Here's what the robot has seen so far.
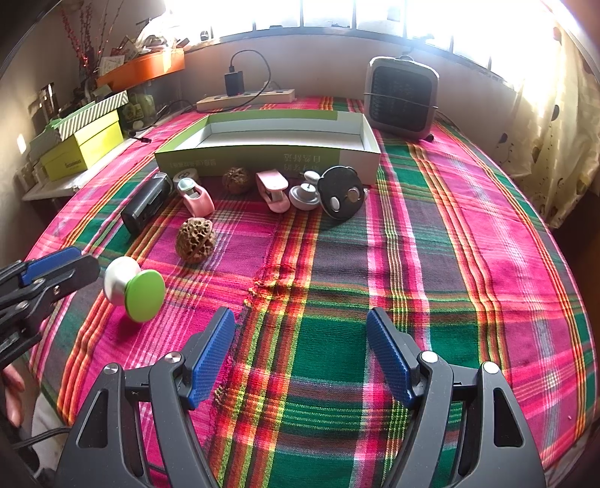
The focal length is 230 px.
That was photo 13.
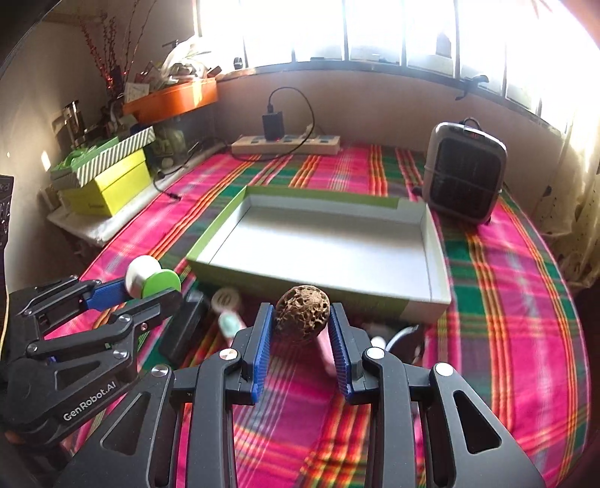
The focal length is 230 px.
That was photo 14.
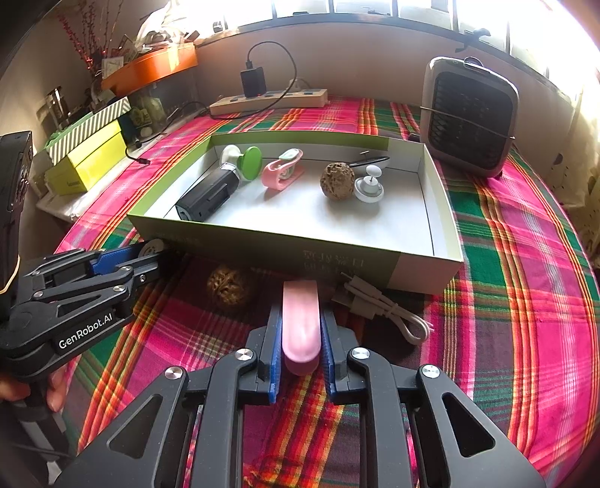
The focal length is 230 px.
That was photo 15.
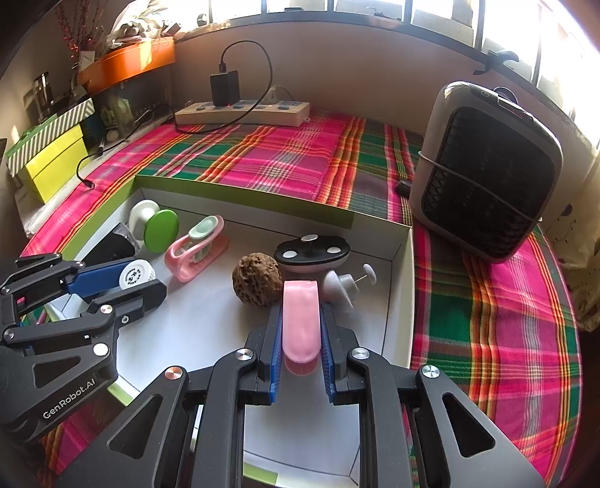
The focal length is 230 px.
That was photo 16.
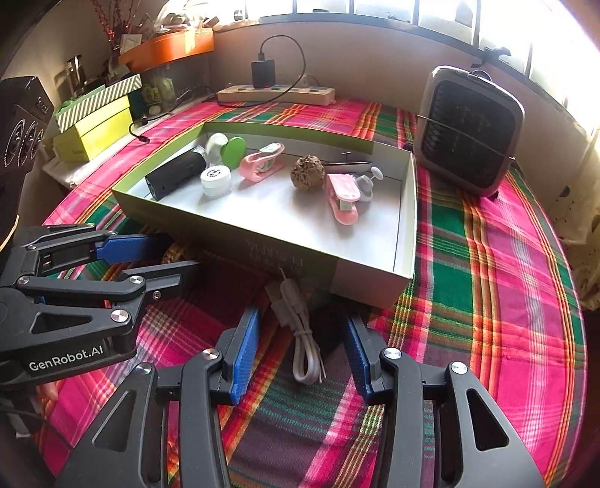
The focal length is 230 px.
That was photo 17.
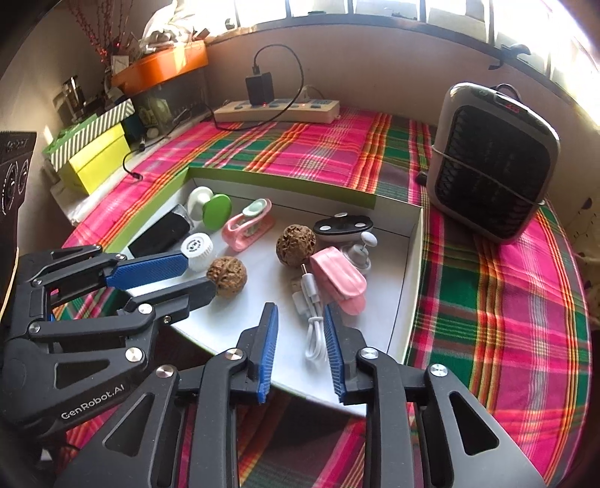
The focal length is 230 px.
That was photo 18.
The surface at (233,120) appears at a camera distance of 0.405 m.
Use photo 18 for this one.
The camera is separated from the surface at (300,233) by 0.156 m.
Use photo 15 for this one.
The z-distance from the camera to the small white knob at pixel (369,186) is 0.169 m.
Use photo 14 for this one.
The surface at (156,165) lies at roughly 0.526 m from the camera.
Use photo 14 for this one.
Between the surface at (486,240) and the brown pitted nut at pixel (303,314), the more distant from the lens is the surface at (486,240).
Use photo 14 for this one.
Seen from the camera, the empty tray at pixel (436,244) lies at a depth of 0.203 m.
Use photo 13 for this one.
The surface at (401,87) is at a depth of 0.258 m.
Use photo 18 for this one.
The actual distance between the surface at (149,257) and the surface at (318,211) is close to 0.142 m.
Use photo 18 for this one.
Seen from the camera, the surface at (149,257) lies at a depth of 0.125 m.
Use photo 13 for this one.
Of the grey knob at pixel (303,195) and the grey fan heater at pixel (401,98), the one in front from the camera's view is the grey knob.
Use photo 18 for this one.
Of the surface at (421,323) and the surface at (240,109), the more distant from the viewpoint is the surface at (240,109).
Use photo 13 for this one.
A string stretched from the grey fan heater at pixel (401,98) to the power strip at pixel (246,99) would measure 0.371 m.
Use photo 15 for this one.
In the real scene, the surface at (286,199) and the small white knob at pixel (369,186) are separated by 0.071 m, point to point.
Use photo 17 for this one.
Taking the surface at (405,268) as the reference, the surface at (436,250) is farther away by 0.038 m.
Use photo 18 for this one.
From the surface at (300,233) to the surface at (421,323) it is 0.105 m.
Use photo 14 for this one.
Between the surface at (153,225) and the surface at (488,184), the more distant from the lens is the surface at (153,225).
